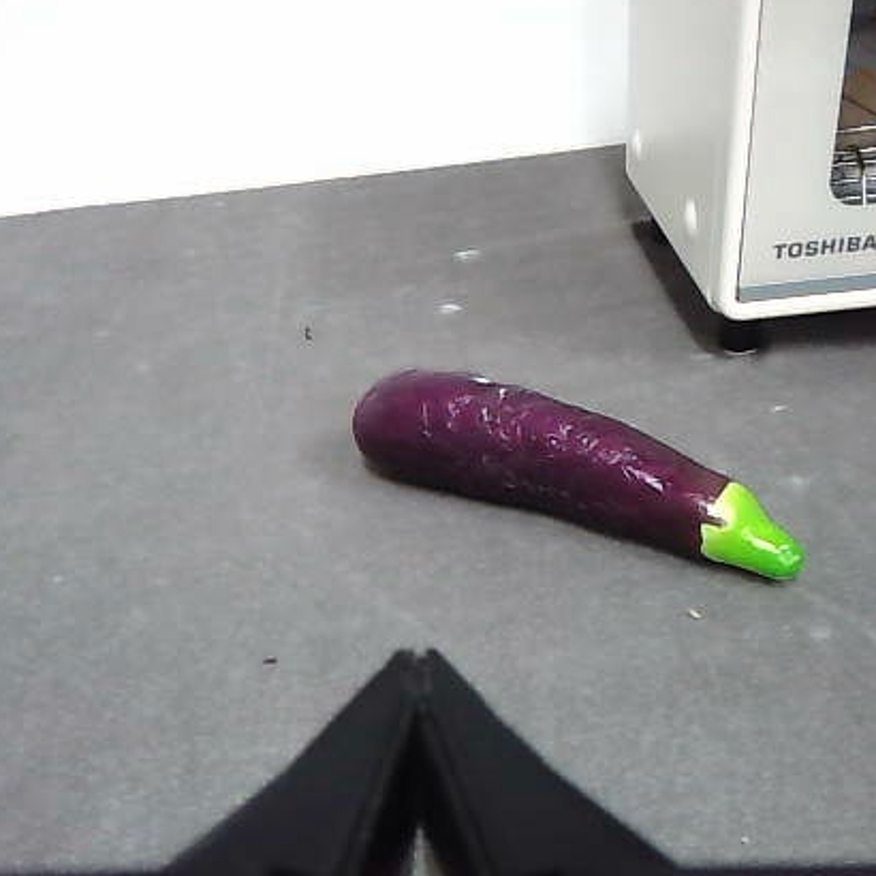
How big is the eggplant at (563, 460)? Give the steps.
Real size ≈ 15.5 cm
Endpoints: (358, 406), (765, 513)
Apparent size = √((765 − 358)² + (513 − 406)²) = 421 px
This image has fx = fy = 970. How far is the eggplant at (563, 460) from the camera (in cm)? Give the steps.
Distance from the camera = focal length × real size / apparent size = 970 × 15.5 / 421 = 35.7 cm
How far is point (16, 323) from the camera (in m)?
0.562
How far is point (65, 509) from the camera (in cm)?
39.1
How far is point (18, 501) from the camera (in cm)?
40.1
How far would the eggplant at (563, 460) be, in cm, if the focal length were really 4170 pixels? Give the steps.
Distance from the camera = focal length × real size / apparent size = 4170 × 15.5 / 421 = 153.5 cm
